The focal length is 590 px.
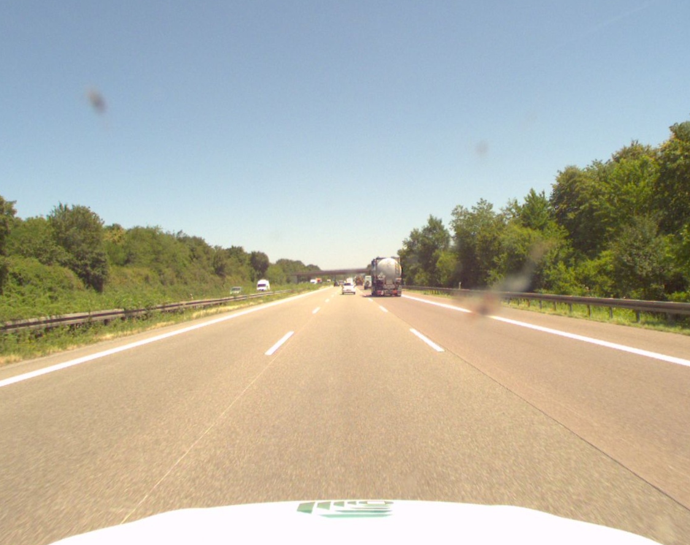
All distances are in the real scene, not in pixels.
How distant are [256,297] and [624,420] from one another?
151 feet

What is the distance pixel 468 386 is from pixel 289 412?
9.19 ft

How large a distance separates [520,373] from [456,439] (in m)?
4.26

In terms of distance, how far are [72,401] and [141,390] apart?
967 millimetres

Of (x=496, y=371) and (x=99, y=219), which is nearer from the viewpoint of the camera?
(x=496, y=371)

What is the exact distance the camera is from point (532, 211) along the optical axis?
2431 inches

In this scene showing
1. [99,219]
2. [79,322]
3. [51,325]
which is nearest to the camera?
[51,325]

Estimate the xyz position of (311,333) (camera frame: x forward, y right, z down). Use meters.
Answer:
(17.64, -1.03, 1.81)

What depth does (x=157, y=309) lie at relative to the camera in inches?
984

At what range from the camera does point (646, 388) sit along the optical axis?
26.4 feet

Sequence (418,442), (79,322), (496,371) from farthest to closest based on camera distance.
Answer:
(79,322) → (496,371) → (418,442)

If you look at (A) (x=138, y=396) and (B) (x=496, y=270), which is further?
(B) (x=496, y=270)

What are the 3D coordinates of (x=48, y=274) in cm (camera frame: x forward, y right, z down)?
(6314, -3180, 27)

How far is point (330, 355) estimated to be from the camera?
12.3 meters

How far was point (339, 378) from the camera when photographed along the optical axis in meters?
9.29

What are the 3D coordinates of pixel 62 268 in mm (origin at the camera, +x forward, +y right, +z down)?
(66449, -31891, -463)

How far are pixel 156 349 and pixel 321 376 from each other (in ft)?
21.0

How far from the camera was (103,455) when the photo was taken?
17.1ft

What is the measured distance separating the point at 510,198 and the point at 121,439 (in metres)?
53.4

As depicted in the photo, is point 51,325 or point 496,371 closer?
point 496,371

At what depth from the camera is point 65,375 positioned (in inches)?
403

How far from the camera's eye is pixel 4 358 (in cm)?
1259

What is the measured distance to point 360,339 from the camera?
15.6 m
